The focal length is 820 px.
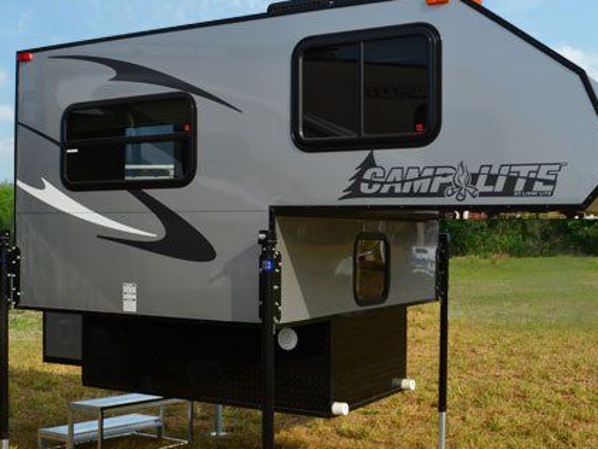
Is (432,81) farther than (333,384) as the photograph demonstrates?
No

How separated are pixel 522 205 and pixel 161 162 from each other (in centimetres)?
279

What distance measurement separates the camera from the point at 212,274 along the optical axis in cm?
587

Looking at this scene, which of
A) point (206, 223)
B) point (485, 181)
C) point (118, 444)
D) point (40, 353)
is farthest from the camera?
point (40, 353)

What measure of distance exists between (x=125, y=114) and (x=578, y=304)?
16.4m

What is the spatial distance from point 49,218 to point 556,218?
13.3 feet

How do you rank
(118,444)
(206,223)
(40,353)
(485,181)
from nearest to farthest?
(485,181), (206,223), (118,444), (40,353)

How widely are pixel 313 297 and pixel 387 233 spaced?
1171mm

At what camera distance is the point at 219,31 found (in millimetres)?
5998

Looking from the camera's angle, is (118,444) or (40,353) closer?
(118,444)

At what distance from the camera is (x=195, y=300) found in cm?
594

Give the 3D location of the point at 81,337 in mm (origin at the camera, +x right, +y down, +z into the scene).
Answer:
(-1853, 963, 6961)

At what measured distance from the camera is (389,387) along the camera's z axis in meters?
6.93

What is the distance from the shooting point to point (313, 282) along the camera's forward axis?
5.90 metres

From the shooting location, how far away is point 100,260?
6463mm

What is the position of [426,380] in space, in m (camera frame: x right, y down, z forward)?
(1.75, 2.13, 11.13)

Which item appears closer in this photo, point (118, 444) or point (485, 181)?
point (485, 181)

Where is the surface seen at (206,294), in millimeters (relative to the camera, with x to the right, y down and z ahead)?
(-666, 507, 5887)

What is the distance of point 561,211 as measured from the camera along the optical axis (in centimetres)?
468

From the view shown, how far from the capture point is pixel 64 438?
24.1 feet

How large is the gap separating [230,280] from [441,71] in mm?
2048

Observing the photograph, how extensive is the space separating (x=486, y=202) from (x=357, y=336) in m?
1.98

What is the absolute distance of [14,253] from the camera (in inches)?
270
